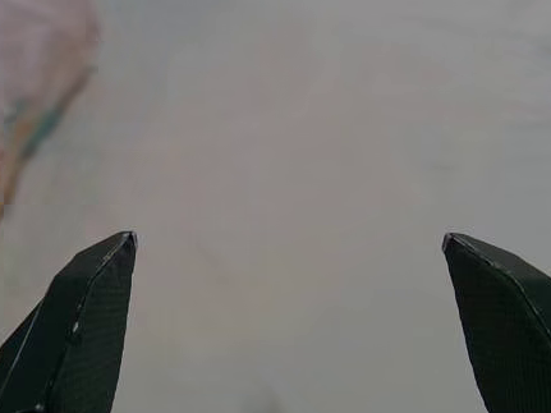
Q: What is the distance between the camera and pixel (64, 69)? A rough figure will do. Spell it out.
A: Thirty-eight centimetres.
Q: How far is pixel (120, 288) from me, looking through this camera? A rough figure will do. Spell it out.
A: Ten centimetres.
Q: What's the depth to pixel (486, 372)? A rough figure will do. Spell it out.
A: Ten centimetres.
Q: Is pixel (413, 127) nearer the camera than pixel (59, 363), or is it the reverse?
A: Pixel (59, 363).
Q: Looking at this photo, what's the depth of pixel (54, 379)? A rough figure will do. Spell it out.
A: Seven centimetres.
Q: Pixel (458, 146) — depth? A rough figure will do. Spell it out.
A: Thirty-two centimetres.
